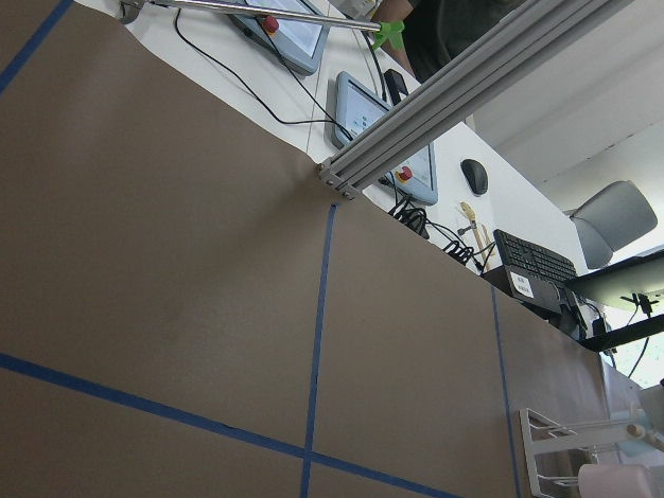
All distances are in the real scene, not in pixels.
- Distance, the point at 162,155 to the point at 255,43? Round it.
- Around 49cm, point to point.
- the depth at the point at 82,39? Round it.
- Maybe 54cm.
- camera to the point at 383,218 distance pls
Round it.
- Somewhere near 78cm.
